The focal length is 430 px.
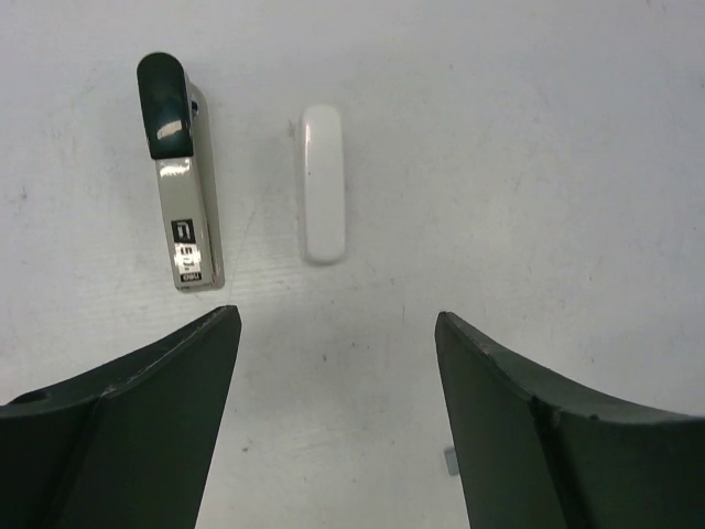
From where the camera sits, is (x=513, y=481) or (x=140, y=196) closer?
(x=513, y=481)

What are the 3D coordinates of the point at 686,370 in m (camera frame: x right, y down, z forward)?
(0.297, 0.089, 0.377)

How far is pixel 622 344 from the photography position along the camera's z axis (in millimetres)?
368

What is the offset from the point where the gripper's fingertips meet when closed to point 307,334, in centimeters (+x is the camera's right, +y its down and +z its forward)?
(-2.6, 3.1, 17.2)

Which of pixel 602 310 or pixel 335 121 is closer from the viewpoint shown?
pixel 335 121

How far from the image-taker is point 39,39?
30.1 centimetres

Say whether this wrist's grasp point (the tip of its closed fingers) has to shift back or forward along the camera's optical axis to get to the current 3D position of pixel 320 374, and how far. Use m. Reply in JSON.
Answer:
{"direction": "forward", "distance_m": 0.172}

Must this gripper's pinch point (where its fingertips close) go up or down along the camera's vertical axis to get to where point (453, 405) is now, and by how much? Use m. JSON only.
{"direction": "down", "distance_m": 0.022}

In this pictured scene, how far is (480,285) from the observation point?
34.8cm

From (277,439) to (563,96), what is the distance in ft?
1.21

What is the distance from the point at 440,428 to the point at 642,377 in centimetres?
18.8

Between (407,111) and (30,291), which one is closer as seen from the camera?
(30,291)

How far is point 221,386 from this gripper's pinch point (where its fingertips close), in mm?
43

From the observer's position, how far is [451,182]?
0.35 m

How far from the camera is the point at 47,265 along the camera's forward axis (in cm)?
29.3

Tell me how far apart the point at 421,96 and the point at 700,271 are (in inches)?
11.70

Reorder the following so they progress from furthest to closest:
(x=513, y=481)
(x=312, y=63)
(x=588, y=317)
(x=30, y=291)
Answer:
1. (x=588, y=317)
2. (x=312, y=63)
3. (x=30, y=291)
4. (x=513, y=481)

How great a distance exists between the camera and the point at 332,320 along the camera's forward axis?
1.067 ft

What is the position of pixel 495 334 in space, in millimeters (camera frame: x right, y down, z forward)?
(116, 52, 347)

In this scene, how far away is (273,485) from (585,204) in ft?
1.11

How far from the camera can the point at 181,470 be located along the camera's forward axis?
0.10 metres

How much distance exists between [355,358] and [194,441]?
0.22 m

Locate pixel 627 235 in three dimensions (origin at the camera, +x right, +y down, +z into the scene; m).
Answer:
(0.243, -0.030, 0.375)

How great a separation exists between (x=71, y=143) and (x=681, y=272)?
507mm

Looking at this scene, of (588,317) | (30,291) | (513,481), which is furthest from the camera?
(588,317)

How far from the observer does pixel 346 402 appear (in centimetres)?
32.3

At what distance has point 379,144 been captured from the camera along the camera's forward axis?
1.118 feet
